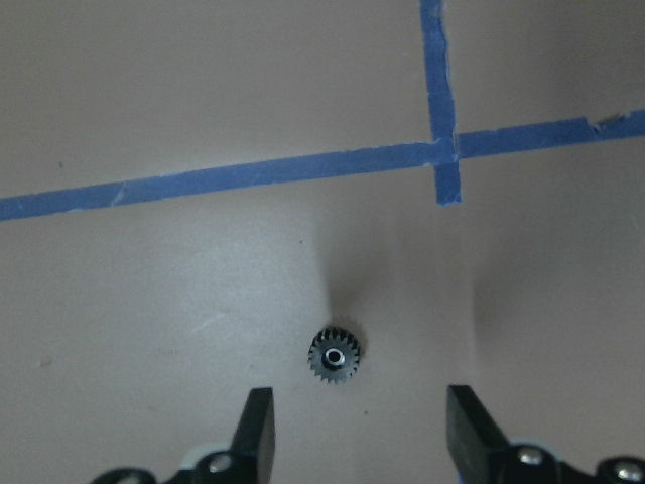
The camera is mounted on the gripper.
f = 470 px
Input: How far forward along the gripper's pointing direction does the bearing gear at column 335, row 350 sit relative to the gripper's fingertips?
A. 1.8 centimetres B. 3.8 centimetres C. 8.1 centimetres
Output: B.
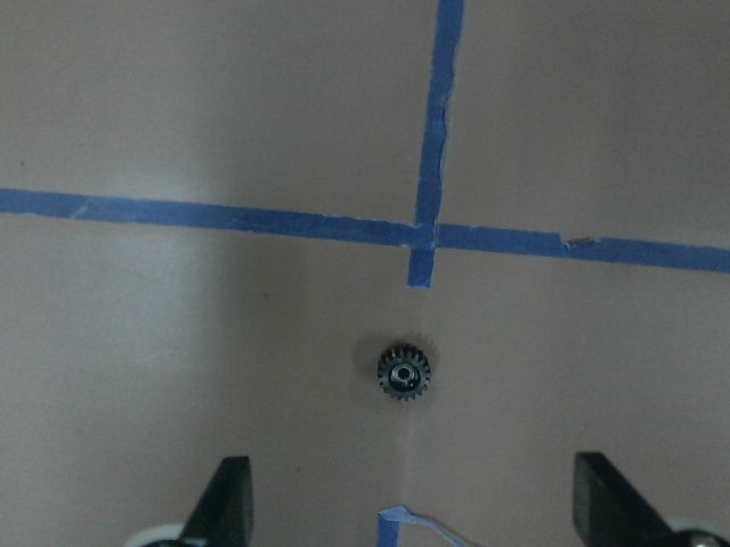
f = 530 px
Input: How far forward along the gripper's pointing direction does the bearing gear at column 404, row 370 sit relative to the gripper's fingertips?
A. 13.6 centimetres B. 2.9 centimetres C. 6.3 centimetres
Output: C.
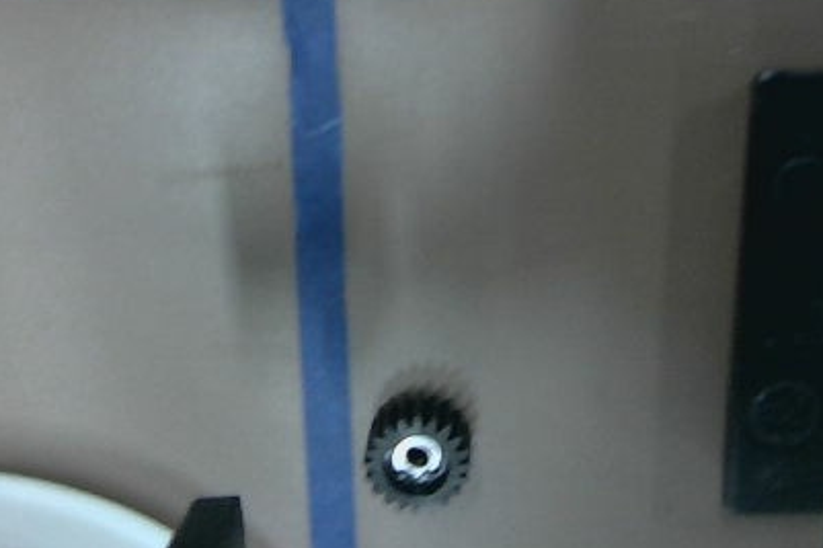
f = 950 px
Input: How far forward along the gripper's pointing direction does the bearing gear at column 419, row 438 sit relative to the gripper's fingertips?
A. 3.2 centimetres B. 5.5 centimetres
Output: A.
